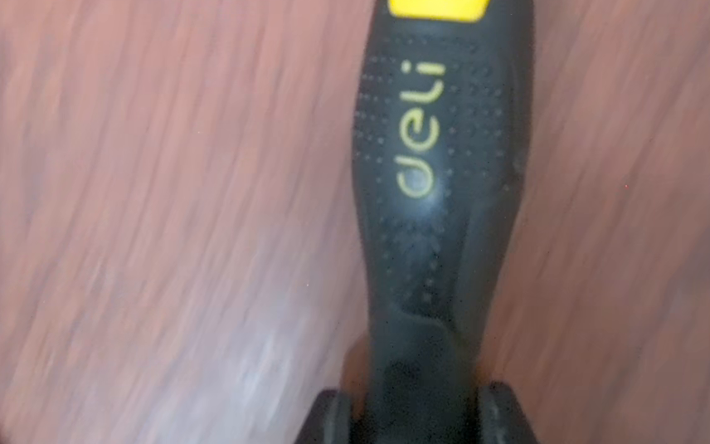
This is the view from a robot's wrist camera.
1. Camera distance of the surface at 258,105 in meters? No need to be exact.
Depth: 0.10 meters.
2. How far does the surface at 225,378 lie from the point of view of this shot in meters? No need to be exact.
Close to 0.11 meters.
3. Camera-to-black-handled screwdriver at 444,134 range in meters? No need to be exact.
About 0.07 meters from the camera.
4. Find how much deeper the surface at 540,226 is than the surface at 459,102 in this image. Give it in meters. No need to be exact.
My estimate is 0.02 meters.
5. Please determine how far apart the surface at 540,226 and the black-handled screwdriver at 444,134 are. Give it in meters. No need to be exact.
The distance is about 0.03 meters.
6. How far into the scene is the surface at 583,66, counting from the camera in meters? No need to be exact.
I'd say 0.09 meters.
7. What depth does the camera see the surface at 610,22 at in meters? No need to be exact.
Looks like 0.09 meters.
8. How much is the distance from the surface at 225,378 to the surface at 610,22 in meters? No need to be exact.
It's about 0.09 meters.
